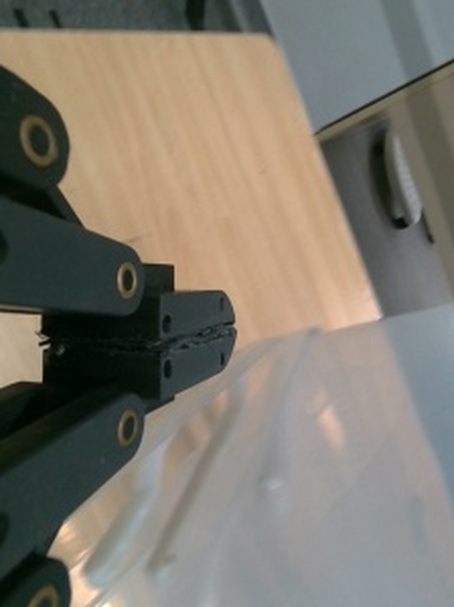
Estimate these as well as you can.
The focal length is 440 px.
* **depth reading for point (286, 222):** 42.8 cm
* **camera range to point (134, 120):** 32.1 cm
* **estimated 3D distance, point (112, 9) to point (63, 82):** 98.0 cm
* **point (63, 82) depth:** 28.6 cm
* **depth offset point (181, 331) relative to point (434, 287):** -205.2 cm
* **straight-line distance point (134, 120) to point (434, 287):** 211.7 cm
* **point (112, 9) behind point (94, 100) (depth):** 75.2 cm
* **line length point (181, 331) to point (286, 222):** 35.6 cm
